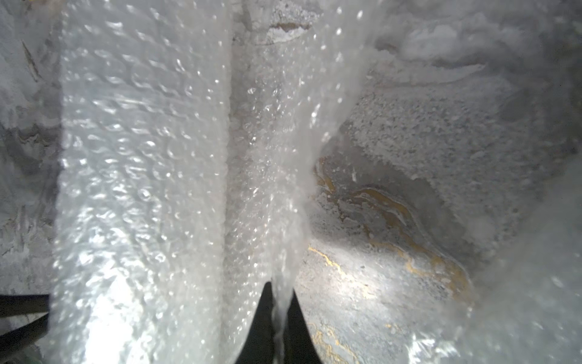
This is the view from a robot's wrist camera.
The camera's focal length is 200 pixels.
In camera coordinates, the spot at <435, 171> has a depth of 108 millimetres.
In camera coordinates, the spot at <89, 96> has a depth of 80 millimetres.
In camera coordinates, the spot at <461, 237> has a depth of 106 millimetres.
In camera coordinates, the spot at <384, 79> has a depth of 113 millimetres.
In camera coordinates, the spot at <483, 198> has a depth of 102 millimetres.
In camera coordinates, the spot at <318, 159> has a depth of 128 millimetres.
